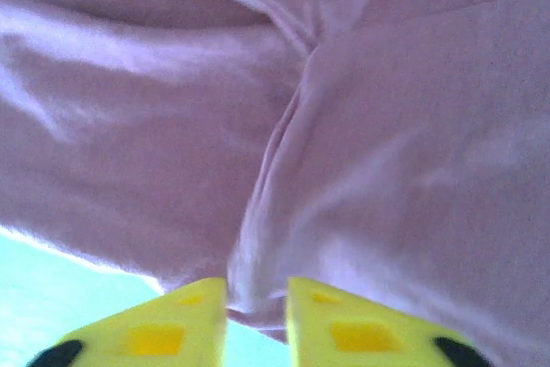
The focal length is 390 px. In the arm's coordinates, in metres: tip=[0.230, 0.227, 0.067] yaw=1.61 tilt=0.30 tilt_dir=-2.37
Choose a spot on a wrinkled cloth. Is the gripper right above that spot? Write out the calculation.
Wrinkled cloth: at (255, 97)
Going straight down, the gripper lands at: (281, 221)
Offset right in the picture ≈ -0.010 m
Offset up in the picture ≈ 0.041 m
Picture right, in the arm's axes = (cos(yaw), sin(yaw)) = (cos(1.61), sin(1.61)) = (-0.039, 0.999)
Picture up, in the arm's axes = (-sin(yaw), cos(yaw)) = (-0.999, -0.039)
Move = offset right · picture right + offset up · picture up = -0.010 · (-0.039, 0.999) + 0.041 · (-0.999, -0.039) = (-0.041, -0.012) m
Goal = tip + move = (0.230, 0.227) + (-0.041, -0.012) = (0.189, 0.215) m
Distance to move = √((-0.041)² + (-0.012)²) = 0.043 m
Lined up (within 0.02 m)? 0.043 ≥ 0.02, so no
